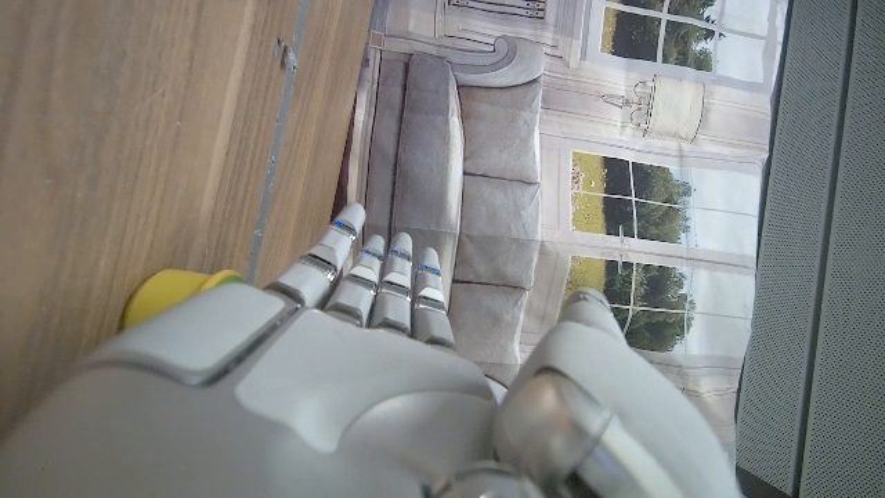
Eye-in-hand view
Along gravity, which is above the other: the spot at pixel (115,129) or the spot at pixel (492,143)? The spot at pixel (492,143) is higher.
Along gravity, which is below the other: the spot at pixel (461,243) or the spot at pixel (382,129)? The spot at pixel (382,129) is lower.
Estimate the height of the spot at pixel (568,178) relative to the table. Its height is 404 millimetres.
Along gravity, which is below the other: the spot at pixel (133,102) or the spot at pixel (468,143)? It's the spot at pixel (133,102).
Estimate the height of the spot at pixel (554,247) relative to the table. Its height is 391 millimetres.
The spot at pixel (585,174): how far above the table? It's 438 millimetres up.
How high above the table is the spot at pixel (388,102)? Its height is 56 millimetres.
